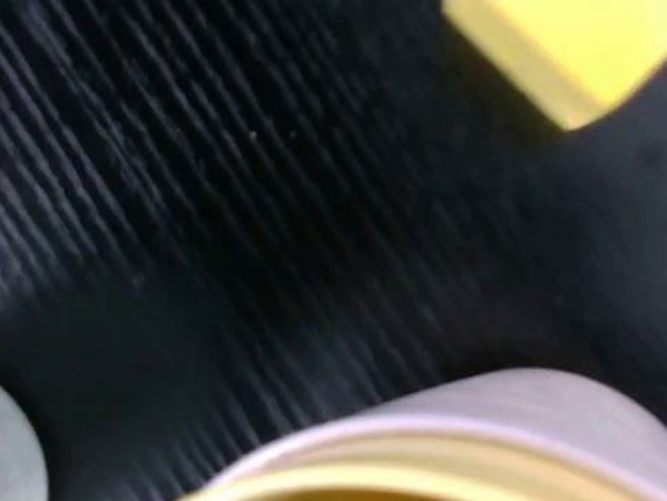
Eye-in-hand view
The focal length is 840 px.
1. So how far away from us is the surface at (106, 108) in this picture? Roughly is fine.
about 8 inches
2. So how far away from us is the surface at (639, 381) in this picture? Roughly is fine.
about 7 inches
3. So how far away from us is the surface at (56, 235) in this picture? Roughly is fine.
about 8 inches
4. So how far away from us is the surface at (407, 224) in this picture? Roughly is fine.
about 7 inches
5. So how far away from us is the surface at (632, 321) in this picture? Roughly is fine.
about 7 inches
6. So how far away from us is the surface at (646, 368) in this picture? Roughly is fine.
about 7 inches
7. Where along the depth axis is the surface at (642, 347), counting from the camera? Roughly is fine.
about 7 inches
